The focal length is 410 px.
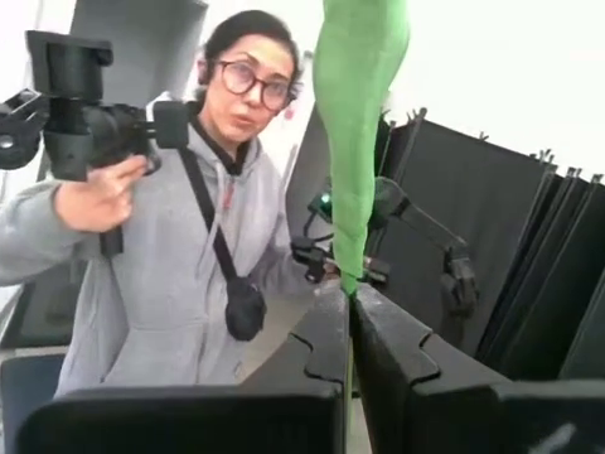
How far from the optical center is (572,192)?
2.049 m

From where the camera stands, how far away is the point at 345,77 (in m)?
0.093

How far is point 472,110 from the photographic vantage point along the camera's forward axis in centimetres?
217.9

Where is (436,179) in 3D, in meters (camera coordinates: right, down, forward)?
(0.725, -0.255, 2.168)

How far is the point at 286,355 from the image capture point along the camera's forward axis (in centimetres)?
6.6

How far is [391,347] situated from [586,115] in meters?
2.514

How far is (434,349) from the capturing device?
67mm

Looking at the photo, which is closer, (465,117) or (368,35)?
(368,35)

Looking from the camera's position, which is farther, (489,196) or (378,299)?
(489,196)

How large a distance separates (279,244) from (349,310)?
0.687 m

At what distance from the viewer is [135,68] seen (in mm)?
2609

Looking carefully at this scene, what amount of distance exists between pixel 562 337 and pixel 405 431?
8.806ft

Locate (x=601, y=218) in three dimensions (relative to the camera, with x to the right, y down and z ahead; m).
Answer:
(1.560, -0.043, 2.048)

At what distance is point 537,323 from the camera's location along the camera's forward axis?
7.300ft

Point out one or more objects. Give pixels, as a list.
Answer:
- person (182, 252)
- broad green leaf (358, 114)

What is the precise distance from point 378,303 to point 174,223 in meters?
0.588

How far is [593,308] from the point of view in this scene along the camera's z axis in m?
2.121

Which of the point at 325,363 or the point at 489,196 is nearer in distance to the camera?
the point at 325,363
